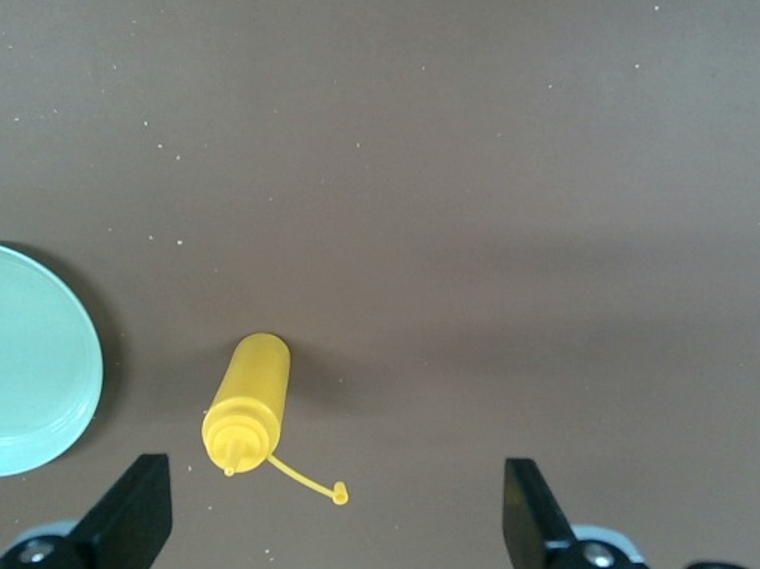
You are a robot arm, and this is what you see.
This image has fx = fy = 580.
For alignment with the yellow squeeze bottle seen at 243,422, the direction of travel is left.
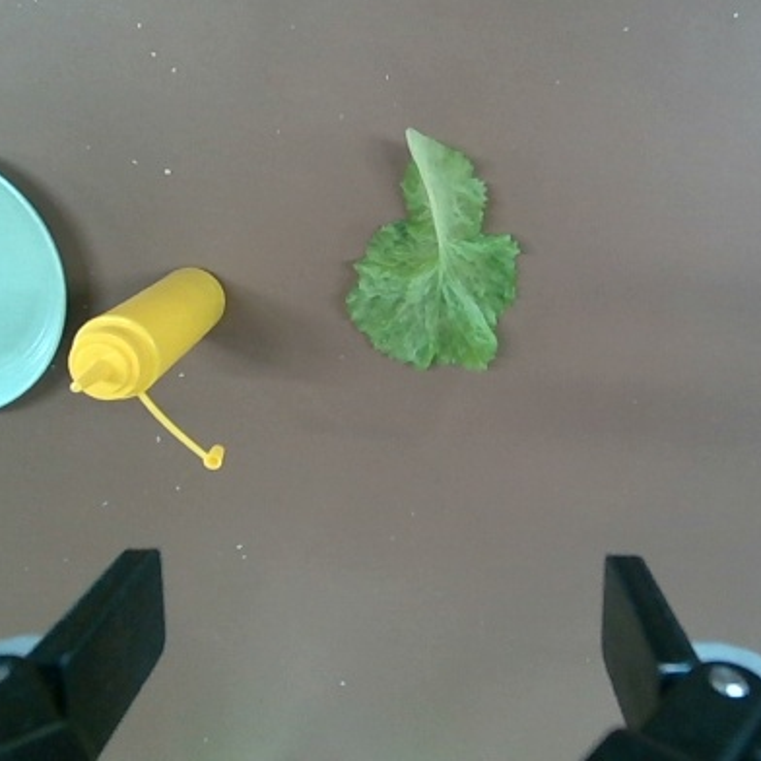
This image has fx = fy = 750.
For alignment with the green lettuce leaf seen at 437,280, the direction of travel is right.
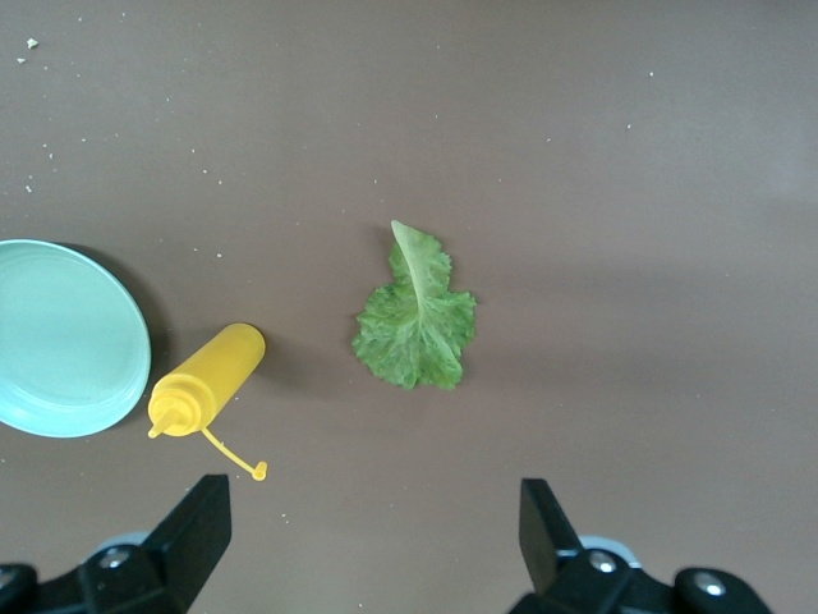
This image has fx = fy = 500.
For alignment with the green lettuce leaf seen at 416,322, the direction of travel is right.
